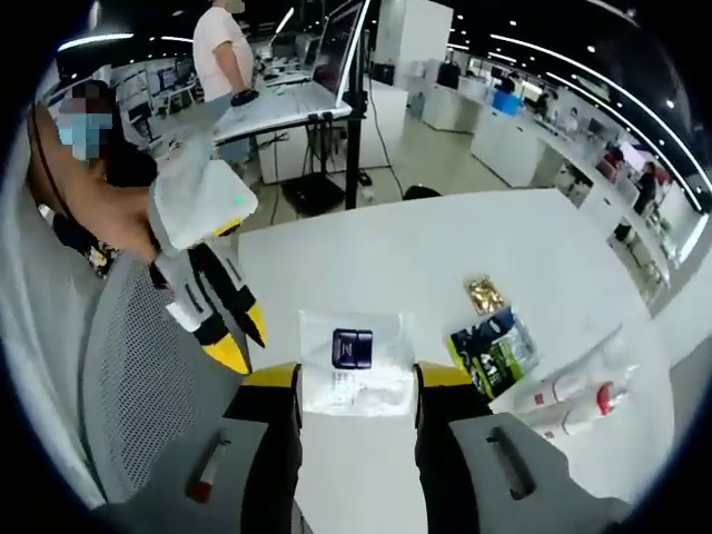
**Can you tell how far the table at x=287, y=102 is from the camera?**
Around 15 inches

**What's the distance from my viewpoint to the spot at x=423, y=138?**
Around 108 inches

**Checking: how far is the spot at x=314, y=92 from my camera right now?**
Around 16 inches

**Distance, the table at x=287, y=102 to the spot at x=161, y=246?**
Around 16 inches

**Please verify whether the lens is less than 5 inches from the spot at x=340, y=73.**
No

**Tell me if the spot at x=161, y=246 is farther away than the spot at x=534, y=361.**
No

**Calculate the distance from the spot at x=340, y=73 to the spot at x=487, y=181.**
Around 95 inches

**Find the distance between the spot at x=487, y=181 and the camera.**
Around 85 inches

